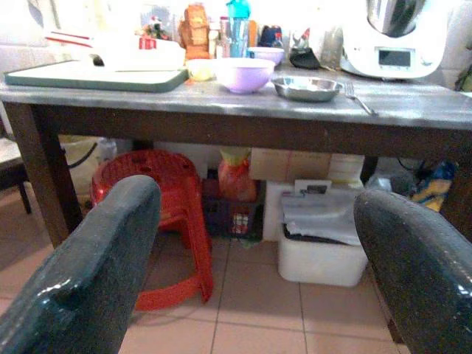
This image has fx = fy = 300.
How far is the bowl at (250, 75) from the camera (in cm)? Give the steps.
True span ≈ 12.0 cm
Edge pixels: (216, 75), (271, 75)
Apparent span = 271 − 216 = 55 px
Depth = focal length × true span ÷ apparent span = 300 × 12.0 ÷ 55 = 65.5 cm
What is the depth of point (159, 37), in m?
1.008
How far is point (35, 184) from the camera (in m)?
0.757
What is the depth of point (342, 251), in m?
1.014
